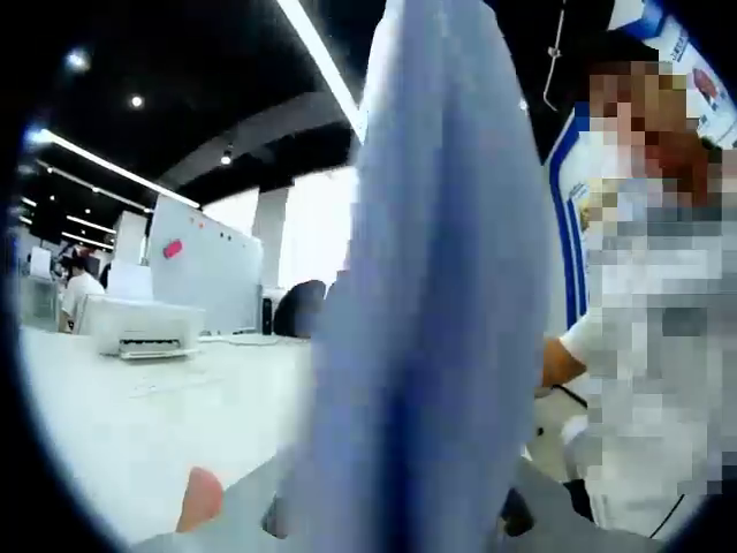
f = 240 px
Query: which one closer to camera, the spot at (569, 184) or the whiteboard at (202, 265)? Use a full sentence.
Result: Between the whiteboard at (202, 265) and the spot at (569, 184), the nearer to the camera turns out to be the whiteboard at (202, 265).
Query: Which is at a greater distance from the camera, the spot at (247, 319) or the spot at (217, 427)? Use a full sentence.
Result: Of the spot at (247, 319) and the spot at (217, 427), the more distant from the viewpoint is the spot at (247, 319).
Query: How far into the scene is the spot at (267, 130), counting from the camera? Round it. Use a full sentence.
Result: The range from the camera to the spot at (267, 130) is 2.2m.
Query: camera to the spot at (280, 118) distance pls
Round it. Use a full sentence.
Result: The estimated depth of the spot at (280, 118) from the camera is 2.0m.
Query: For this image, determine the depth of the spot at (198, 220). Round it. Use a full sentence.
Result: The distance from the camera to the spot at (198, 220) is 0.9m.
